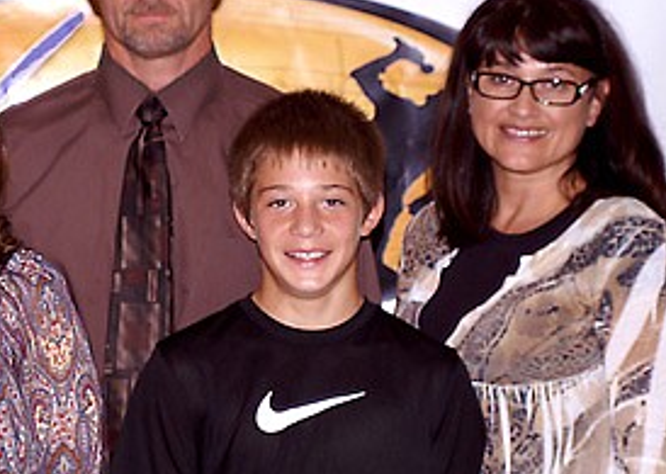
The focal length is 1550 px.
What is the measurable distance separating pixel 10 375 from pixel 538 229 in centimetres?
86

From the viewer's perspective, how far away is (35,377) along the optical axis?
2.40m

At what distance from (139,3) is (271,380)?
1.01 m

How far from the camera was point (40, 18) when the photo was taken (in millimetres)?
3546

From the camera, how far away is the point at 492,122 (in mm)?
2534

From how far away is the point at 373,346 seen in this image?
7.34 ft

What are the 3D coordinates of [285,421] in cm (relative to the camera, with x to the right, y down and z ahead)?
(-7, 26, 217)

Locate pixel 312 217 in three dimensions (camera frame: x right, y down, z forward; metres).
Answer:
(-0.03, -0.03, 2.23)

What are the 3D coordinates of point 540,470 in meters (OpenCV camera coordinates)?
(0.31, 0.35, 2.38)

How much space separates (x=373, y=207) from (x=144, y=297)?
25.2 inches

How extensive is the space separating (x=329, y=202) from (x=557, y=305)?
0.41 m

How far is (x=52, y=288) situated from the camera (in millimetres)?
2466

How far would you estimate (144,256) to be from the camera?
2826mm

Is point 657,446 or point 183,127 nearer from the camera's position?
point 657,446

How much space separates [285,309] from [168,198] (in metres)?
0.69

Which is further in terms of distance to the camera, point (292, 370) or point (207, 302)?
point (207, 302)

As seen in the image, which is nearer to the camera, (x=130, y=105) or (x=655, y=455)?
(x=655, y=455)

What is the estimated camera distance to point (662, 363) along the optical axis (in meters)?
2.37

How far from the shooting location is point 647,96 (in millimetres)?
3687

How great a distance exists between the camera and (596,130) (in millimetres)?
2566

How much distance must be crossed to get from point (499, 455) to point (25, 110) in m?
1.23
